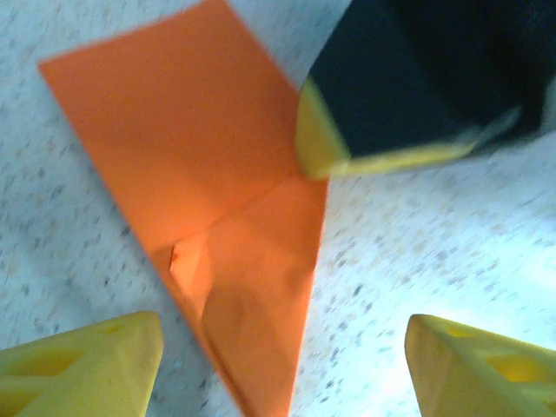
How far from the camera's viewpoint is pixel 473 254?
0.172 meters

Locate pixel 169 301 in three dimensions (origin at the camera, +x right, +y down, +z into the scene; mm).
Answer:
(-48, 41, 148)

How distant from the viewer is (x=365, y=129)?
106 millimetres

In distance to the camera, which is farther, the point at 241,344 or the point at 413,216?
the point at 413,216

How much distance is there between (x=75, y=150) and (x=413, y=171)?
0.560 ft

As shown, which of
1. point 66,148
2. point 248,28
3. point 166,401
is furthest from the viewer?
point 248,28

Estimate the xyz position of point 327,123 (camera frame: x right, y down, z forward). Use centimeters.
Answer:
(1.7, -2.9, 11.5)

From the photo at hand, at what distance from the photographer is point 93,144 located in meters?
0.158

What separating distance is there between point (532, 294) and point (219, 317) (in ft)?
0.514

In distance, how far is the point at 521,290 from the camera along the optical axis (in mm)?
170

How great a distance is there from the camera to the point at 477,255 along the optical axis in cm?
17.2

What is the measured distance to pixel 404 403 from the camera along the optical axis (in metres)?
0.149

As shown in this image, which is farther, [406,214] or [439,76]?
[406,214]

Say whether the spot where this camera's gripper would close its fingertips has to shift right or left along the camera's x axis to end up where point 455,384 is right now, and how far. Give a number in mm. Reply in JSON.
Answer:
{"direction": "right", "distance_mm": 35}

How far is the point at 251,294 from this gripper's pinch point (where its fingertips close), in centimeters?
5.9

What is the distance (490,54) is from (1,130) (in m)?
0.199

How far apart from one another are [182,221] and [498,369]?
0.125 meters

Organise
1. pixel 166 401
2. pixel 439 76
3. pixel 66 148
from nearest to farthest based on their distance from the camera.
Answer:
pixel 439 76
pixel 166 401
pixel 66 148

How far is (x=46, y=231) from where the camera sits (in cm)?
14.9

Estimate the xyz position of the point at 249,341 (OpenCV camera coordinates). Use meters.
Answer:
(-0.012, 0.058, 0.145)

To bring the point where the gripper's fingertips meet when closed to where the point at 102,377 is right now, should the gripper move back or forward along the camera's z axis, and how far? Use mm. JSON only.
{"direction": "back", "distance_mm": 27}

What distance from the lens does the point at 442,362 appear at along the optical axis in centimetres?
7.4

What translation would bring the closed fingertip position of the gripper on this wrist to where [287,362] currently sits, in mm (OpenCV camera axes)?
(3, 33, 54)

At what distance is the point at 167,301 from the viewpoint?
0.148 meters

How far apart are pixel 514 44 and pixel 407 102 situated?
2.8cm

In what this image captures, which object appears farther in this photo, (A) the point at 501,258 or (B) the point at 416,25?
(A) the point at 501,258

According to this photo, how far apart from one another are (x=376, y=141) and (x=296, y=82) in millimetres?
98
